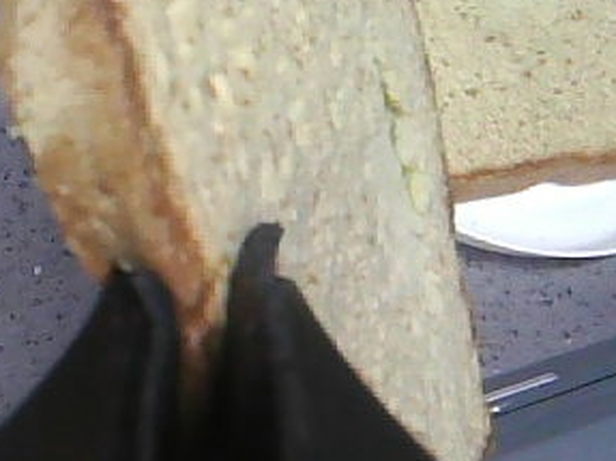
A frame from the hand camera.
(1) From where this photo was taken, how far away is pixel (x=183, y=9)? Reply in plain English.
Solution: Close to 12 cm.
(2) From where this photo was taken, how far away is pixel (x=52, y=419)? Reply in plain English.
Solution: Close to 9 cm.
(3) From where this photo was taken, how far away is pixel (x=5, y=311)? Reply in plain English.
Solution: Close to 29 cm.
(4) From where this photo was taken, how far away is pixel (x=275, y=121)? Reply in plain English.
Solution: Close to 14 cm.
